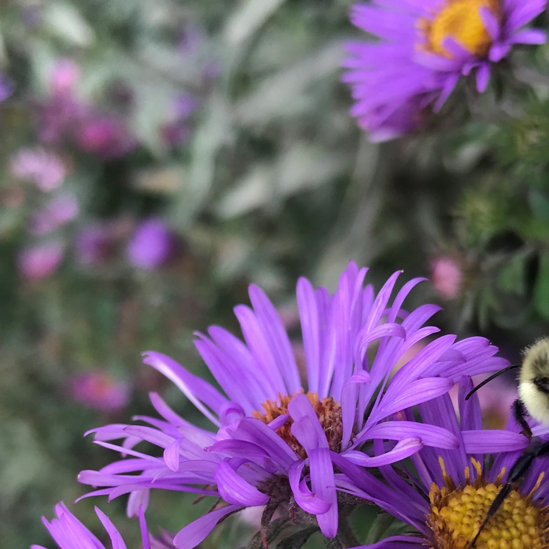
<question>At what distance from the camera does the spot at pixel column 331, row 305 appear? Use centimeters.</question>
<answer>Roughly 10.5cm</answer>
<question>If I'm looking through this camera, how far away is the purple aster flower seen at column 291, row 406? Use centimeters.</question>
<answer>Roughly 9.3cm</answer>
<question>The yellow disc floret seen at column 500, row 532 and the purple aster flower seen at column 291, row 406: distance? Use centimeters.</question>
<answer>Roughly 2.1cm</answer>
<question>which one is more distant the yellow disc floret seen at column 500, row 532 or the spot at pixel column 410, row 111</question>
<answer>The spot at pixel column 410, row 111</answer>
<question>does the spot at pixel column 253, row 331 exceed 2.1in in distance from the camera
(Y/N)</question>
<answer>Y</answer>
